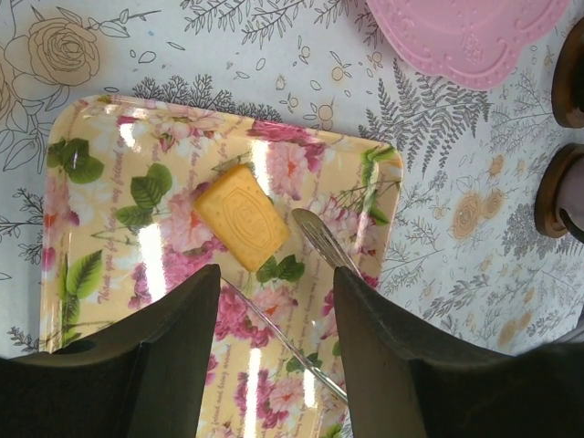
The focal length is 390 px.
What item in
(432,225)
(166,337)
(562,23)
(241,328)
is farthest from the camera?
(562,23)

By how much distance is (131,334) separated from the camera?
81mm

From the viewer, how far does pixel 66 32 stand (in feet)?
0.518

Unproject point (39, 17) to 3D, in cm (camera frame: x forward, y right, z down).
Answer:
(15.2, -10.0, -8.0)

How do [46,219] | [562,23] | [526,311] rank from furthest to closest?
1. [526,311]
2. [562,23]
3. [46,219]

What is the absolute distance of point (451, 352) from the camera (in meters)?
0.068

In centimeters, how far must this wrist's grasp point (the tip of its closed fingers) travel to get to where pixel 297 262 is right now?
10.7

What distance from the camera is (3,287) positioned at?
0.558 ft

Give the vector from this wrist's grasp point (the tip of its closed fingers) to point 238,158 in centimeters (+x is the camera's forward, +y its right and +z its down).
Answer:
(6.4, -2.4, -5.3)

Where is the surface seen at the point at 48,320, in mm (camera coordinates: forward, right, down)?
(173, -110, 46)

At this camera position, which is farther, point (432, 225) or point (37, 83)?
point (432, 225)

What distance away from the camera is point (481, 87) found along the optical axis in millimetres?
280

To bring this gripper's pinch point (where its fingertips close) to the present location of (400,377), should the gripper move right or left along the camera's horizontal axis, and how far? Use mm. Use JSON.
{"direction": "right", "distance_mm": 23}

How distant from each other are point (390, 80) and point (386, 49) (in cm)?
2.0

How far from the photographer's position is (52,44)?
0.156m

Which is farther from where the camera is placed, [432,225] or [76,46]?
[432,225]

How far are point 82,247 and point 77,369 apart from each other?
154mm

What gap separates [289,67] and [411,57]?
7.5 centimetres

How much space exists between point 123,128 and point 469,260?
1.108 feet

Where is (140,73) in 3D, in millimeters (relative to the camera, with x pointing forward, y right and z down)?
(178, -69, -67)

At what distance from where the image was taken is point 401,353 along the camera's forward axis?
6.7 cm

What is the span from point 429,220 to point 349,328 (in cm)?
24.6

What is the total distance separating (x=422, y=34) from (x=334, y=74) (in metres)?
0.071

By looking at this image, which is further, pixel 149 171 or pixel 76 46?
pixel 149 171

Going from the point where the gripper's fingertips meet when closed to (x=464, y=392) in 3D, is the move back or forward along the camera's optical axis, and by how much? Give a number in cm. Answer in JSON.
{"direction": "back", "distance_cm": 10.1}

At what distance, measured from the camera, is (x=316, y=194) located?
0.821ft

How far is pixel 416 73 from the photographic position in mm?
276
